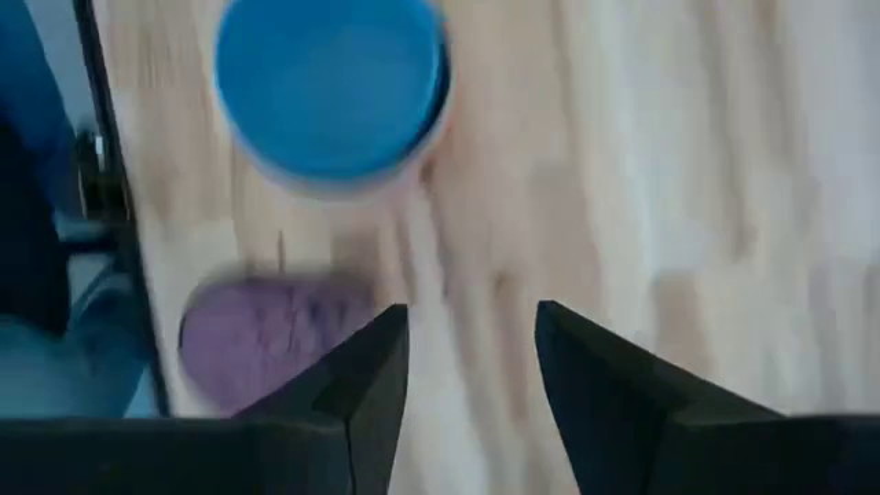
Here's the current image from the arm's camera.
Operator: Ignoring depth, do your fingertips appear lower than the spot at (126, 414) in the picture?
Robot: no
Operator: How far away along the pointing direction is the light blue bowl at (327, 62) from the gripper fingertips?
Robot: 0.21 metres
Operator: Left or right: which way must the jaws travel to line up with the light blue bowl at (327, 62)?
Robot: left
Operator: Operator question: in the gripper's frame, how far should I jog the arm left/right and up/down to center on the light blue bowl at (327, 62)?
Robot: left by 0.08 metres / up by 0.07 metres
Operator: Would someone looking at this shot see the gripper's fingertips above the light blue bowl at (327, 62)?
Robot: no
